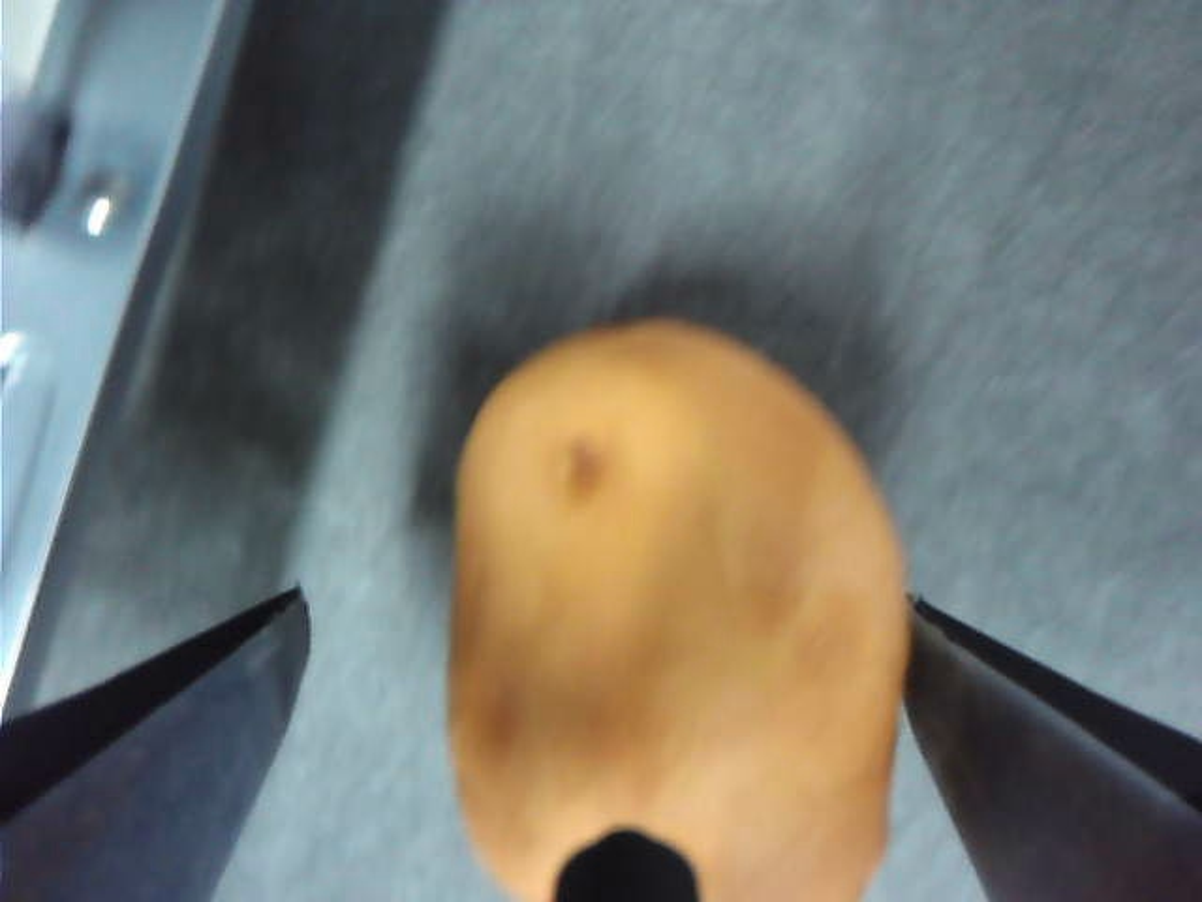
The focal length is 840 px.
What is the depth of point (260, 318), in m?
0.153
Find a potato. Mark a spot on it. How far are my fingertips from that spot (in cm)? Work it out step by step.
Where the fingertips would meet: at (615, 611), depth ≈ 13.4 cm
Potato: at (682, 634), depth ≈ 9.7 cm
Ahead = object depth - fingertip depth = 9.7 - 13.4 = -3.7 cm
Right of the fingertips ≈ 0.8 cm
Down from the fingertips ≈ -0.5 cm
Straight-line distance = √(ahead² + right² + down²) = √((-3.7)² + 0.8² + (-0.5)²) = 3.8 cm
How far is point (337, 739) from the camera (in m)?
0.162
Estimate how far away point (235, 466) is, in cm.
15.7
